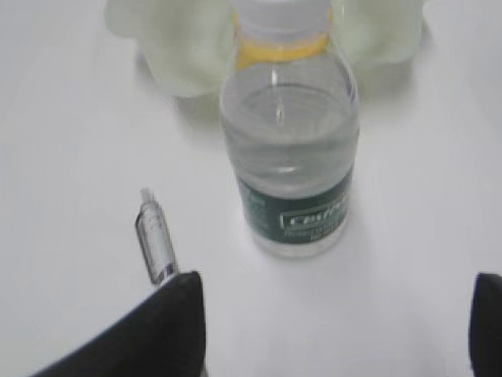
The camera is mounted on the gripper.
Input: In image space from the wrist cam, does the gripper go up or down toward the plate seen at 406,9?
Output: Up
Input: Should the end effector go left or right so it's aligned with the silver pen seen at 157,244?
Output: Left
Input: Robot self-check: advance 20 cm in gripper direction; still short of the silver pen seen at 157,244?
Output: No
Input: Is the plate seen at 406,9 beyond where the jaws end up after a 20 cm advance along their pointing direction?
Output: Yes
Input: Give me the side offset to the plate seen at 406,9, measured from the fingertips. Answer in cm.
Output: 5.1 cm to the right
